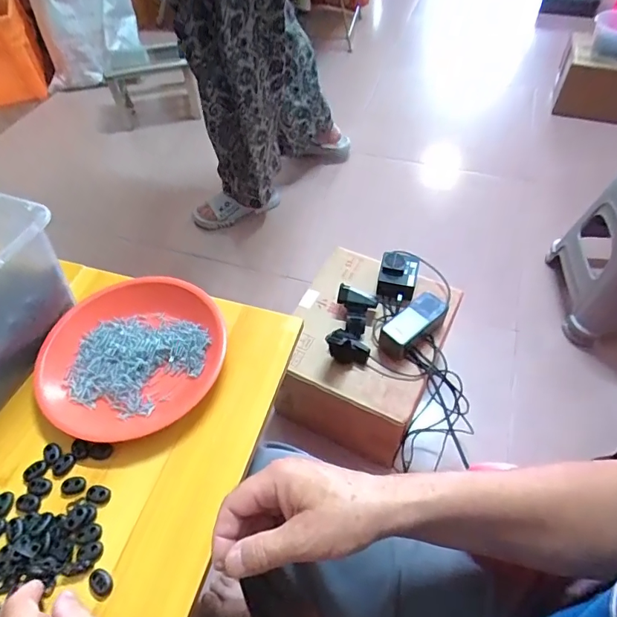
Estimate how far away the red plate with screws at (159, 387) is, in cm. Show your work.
Endpoints: (36, 360), (223, 359)
Actual size ≈ 20.3 cm
Size in pixels = √((223 − 36)² + (360 − 359)²) = 187 px
Focal length ≈ 450 px
Depth = focal length × actual size ÷ size in pixels = 450 × 20.3 ÷ 187 = 48.9 cm
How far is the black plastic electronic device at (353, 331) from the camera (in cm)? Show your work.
Endpoints: (362, 291), (342, 364)
Actual size ≈ 13.6 cm
Size in pixels = √((362 − 342)² + (364 − 291)²) = 76 px
Depth = focal length × actual size ÷ size in pixels = 450 × 13.6 ÷ 76 = 80.5 cm
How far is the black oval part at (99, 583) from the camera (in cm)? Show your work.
Endpoints: (101, 568), (101, 599)
Actual size ≈ 2.6 cm
Size in pixels = 599 − 568 = 31 px
Depth = focal length × actual size ÷ size in pixels = 450 × 2.6 ÷ 31 = 37.7 cm
